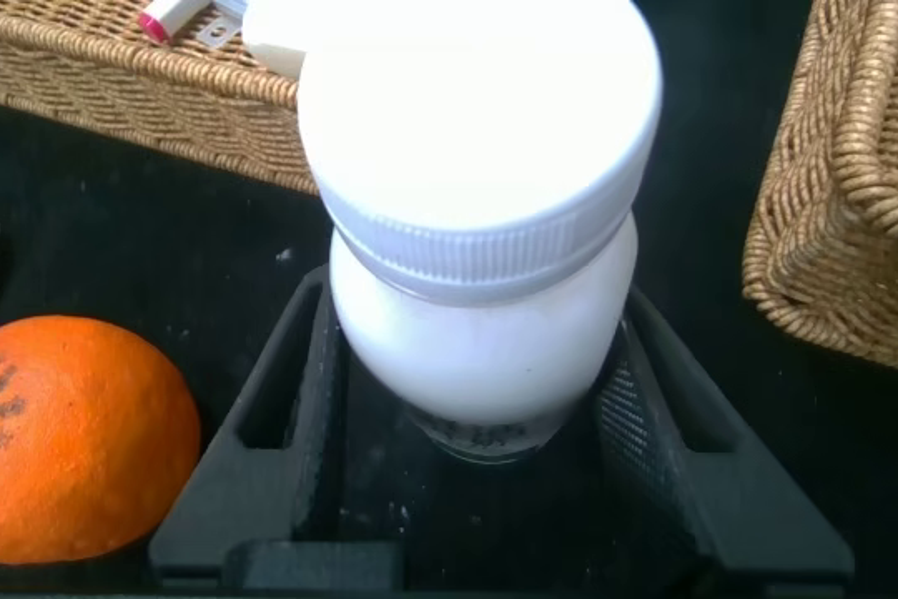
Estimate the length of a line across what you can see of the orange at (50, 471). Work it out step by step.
Actual span ≈ 6.9 cm
Opposite edges: (50, 316), (50, 561)
Span in pixels = 561 - 316 = 245 px
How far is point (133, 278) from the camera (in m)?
0.233
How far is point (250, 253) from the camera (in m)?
0.228
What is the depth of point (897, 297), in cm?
14.7
